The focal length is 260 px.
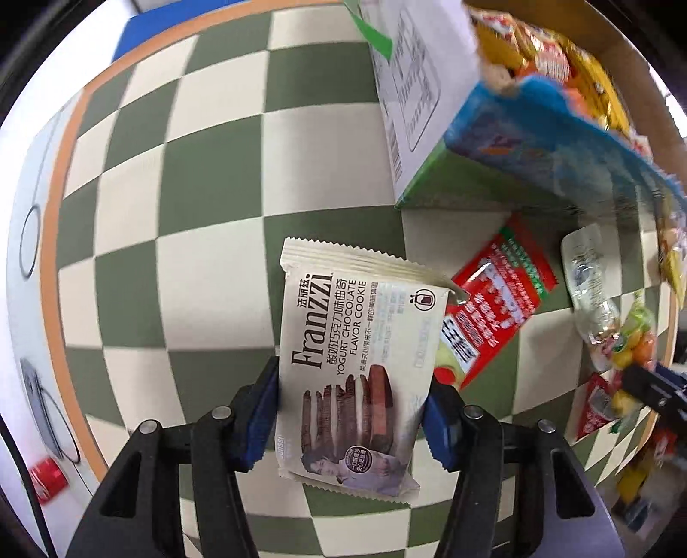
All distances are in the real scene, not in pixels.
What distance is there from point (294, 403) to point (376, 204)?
4.60 inches

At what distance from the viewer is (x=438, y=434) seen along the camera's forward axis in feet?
0.234

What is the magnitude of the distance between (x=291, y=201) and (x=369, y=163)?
2.10 inches

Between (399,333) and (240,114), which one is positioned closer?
(399,333)

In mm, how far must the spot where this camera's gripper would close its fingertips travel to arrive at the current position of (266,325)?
51

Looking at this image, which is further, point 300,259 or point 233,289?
point 233,289

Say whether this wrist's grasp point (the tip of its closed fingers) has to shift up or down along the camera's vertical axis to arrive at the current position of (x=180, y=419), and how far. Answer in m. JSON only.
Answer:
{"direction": "down", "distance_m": 0.062}

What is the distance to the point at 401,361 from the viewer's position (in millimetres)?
84

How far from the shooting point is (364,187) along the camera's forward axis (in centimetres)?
15.0

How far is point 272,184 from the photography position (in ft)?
0.487

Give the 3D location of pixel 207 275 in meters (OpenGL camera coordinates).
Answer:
(-0.084, 0.008, -0.148)

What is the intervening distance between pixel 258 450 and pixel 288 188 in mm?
137

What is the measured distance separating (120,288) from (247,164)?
0.431ft

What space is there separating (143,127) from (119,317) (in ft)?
0.508

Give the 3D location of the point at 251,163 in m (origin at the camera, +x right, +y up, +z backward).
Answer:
(-0.059, 0.079, -0.147)

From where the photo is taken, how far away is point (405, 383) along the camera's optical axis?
0.084 metres

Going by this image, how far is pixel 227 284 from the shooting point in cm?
14.9

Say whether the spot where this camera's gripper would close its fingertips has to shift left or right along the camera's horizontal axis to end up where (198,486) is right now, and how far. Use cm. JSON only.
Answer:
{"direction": "left", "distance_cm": 3.3}

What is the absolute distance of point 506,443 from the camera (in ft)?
0.197

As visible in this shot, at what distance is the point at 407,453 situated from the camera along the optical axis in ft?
0.273

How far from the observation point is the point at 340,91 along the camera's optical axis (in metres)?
0.147

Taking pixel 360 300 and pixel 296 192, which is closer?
pixel 360 300

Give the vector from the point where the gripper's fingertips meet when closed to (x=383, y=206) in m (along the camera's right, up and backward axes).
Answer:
(0.024, 0.084, -0.021)

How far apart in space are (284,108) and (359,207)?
89 mm

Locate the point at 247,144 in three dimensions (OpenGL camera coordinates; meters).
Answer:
(-0.063, 0.094, -0.146)
